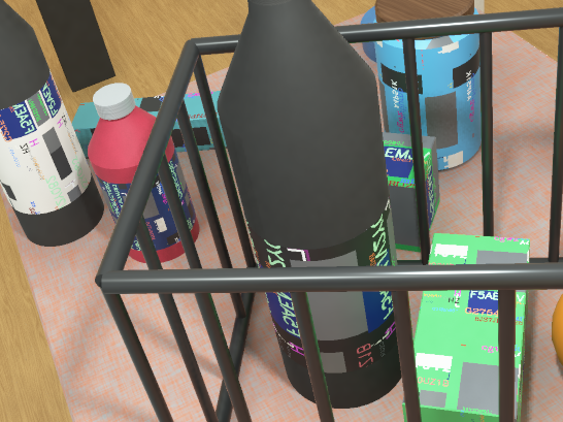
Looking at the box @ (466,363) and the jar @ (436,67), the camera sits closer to the box.
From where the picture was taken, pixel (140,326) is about 681 millimetres away.
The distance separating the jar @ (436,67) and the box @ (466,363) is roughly 259 millimetres.
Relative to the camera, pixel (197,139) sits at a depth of 826 millimetres.
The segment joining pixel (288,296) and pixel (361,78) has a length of 148 millimetres.
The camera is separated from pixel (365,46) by 902 millimetres.
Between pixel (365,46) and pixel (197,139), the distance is 211 millimetres.
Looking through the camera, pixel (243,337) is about 642 millimetres away.
